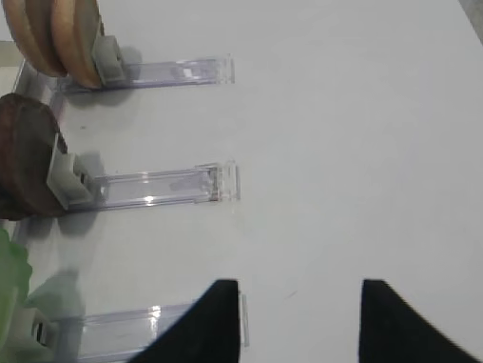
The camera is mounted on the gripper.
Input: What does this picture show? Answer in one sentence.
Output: It shows a white tabletop with clear plastic rails, some brown, tan and green pieces along the left side, and two dark gripper fingers at the bottom.
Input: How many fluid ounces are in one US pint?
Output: There are 16 US fluid ounces in one US pint.
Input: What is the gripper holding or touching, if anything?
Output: It isn't holding anything.
Input: To center the gripper on the patties @ 22,157, go left or right? Tell me briefly.
Output: Easy: left.
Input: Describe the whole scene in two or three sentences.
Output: A white surface fills most of the view, with three clear plastic rails lying on it in roughly parallel rows. Round brown and tan pieces stand on edge at the left ends of the upper two rails, and something light green is by the lowest one. Two dark, blurry gripper fingers show at the bottom edge.
Input: How far in front of the tool tip does the patties @ 22,157 sit along the tool axis, ignoring sideways offset? Tell me briefly.
Output: 20.6 centimeters.
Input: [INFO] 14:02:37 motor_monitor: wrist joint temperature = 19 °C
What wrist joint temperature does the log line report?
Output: 19 °C
